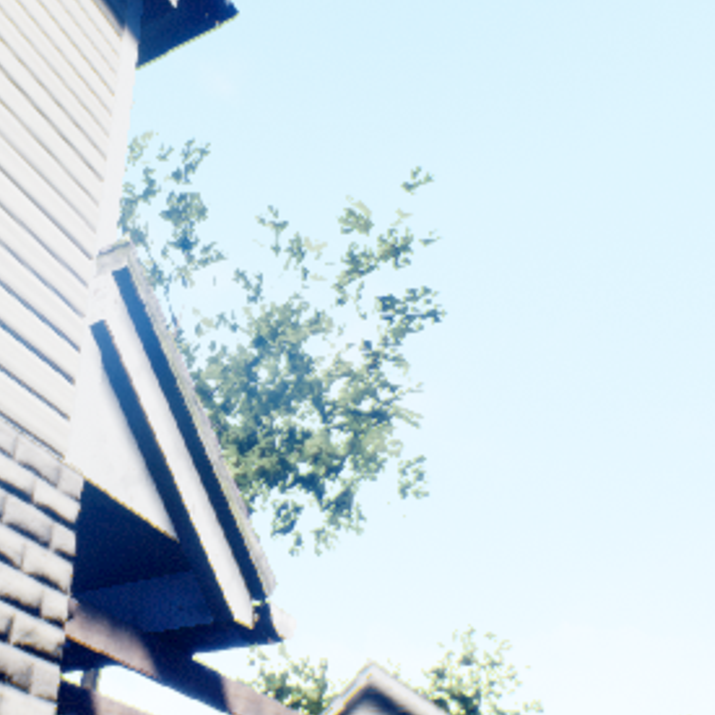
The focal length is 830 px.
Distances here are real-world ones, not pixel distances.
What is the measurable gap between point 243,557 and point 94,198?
1790 millimetres

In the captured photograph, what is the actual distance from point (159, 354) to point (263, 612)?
4.19ft

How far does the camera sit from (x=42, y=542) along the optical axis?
2.71 metres

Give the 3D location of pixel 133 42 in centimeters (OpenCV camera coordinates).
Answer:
(-130, -182, 459)

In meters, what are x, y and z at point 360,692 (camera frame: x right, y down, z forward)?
(-0.20, 11.19, 28.77)

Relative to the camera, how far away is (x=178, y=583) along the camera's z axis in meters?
3.84

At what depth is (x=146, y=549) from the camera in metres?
3.63

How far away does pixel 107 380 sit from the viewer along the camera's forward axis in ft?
11.1

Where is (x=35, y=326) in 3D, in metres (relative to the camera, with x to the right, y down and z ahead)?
(-1.24, -0.12, 2.99)

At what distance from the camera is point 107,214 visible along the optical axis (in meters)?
3.74

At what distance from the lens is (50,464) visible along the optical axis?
286 centimetres

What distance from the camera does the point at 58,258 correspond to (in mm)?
3270

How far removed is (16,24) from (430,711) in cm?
2706

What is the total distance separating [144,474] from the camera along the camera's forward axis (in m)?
3.45

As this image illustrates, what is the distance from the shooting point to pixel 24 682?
8.05 feet

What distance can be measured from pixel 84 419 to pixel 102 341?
0.38 metres
